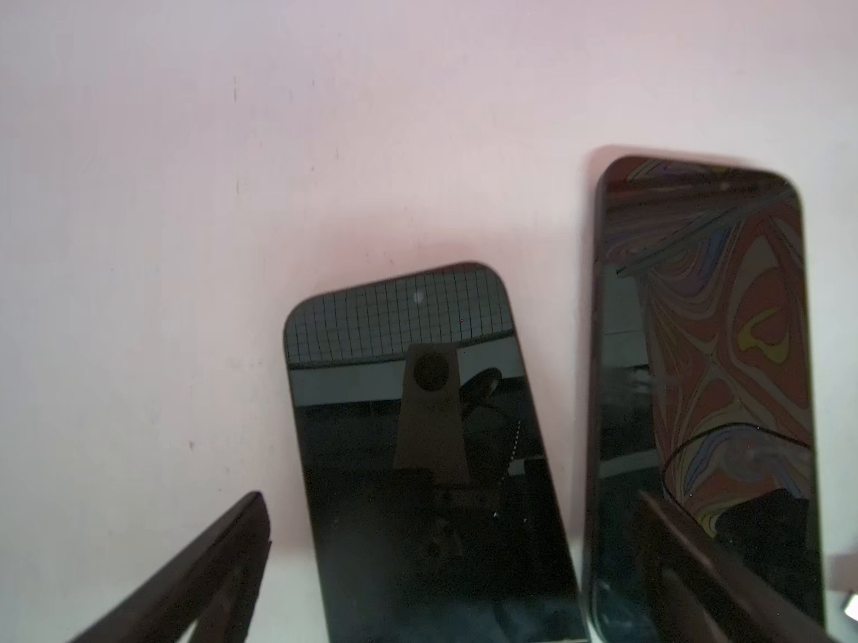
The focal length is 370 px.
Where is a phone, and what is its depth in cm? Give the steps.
Location: (701, 413)
Endpoints: (590, 401), (810, 389)
Span in the image = sqrt((810 - 590)^2 + (401 - 389)^2) = 220 px
Physical span: about 7.4 cm
Distance = focal length * physical span / span in the image = 370 * 7.4 / 220 = 12.4 cm
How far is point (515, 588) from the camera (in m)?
0.108
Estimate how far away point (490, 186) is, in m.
0.136
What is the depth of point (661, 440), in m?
0.118
